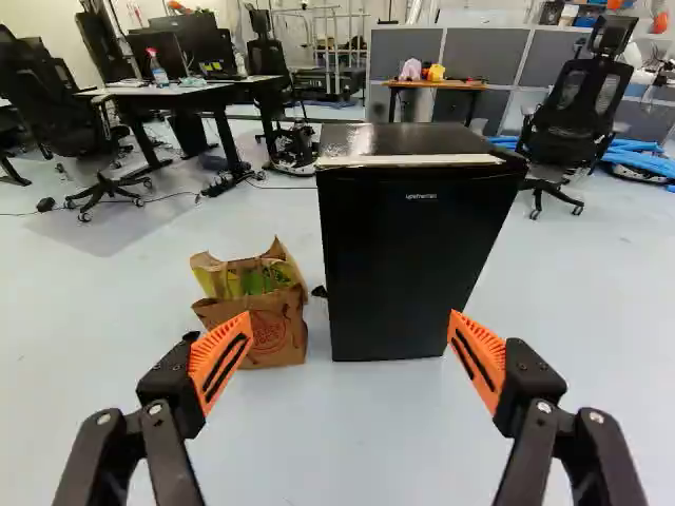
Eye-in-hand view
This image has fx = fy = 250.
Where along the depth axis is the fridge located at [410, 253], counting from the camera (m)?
Approximately 0.67 meters.
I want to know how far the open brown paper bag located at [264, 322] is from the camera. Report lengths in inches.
About 37 inches from the camera.
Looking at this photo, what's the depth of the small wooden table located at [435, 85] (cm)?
Looks like 251 centimeters.
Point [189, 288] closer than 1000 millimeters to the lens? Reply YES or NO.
NO.
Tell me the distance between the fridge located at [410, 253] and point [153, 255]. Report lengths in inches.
It comes to 66 inches.
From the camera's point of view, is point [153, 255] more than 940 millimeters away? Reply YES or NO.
YES.
